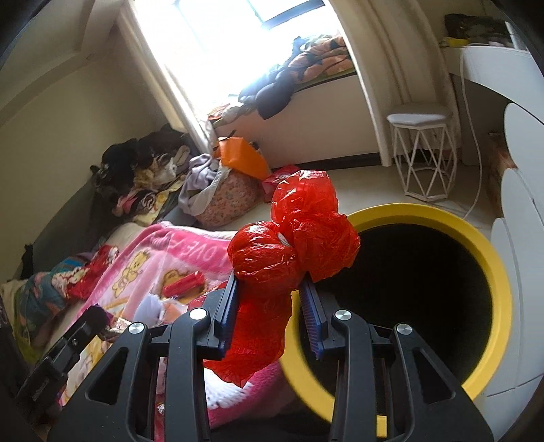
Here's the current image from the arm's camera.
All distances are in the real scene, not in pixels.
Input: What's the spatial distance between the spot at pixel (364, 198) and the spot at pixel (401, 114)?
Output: 54.3 cm
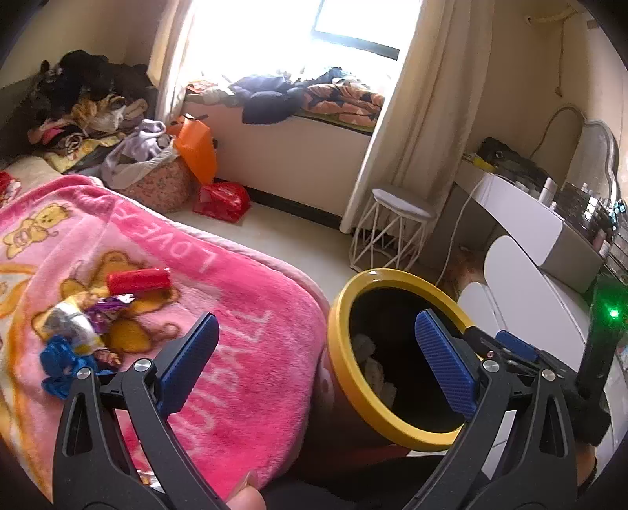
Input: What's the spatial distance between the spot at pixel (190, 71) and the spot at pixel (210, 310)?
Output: 194.3 cm
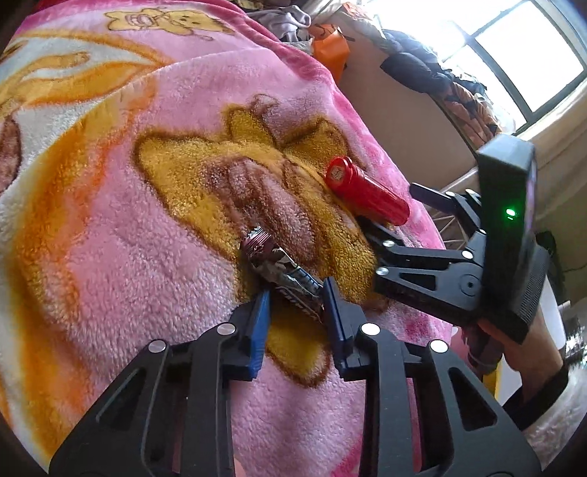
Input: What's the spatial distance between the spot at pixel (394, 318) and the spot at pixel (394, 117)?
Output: 144.3 cm
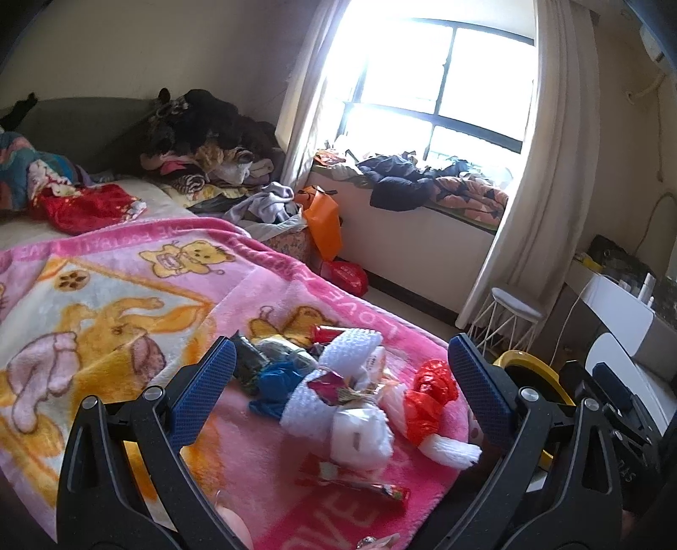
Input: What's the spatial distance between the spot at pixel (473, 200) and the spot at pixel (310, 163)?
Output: 122.7 cm
